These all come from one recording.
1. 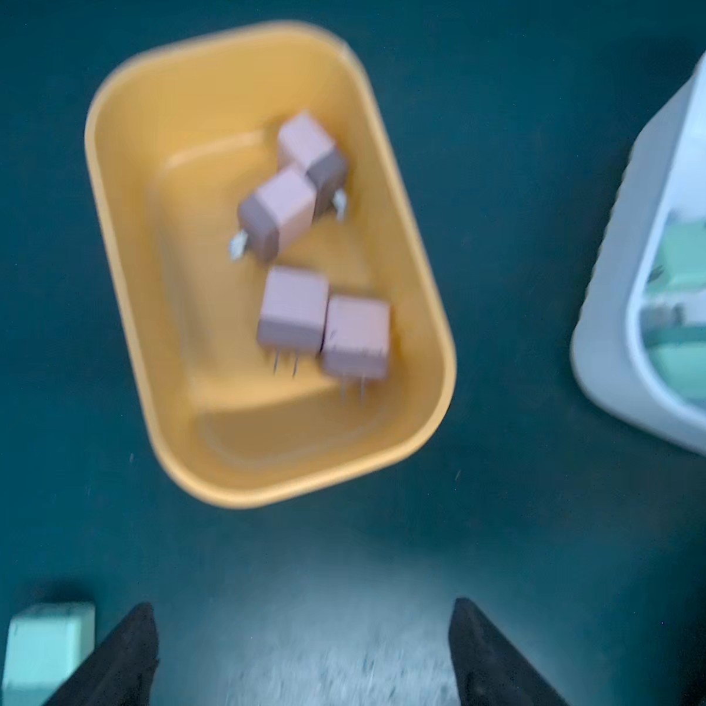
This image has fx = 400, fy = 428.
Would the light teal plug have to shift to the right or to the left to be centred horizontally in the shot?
left

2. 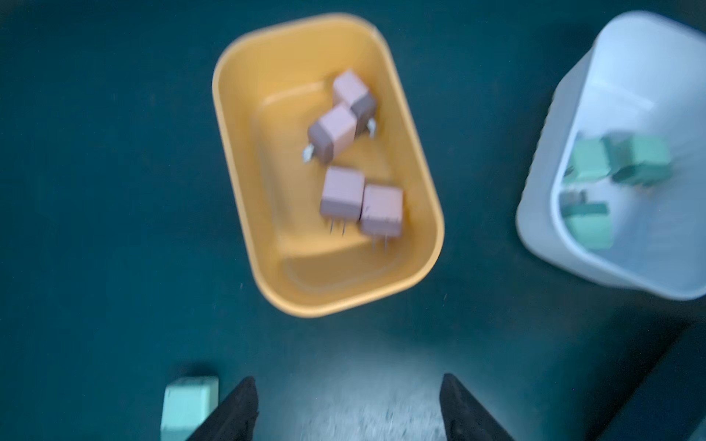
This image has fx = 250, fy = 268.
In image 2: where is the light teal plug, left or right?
right

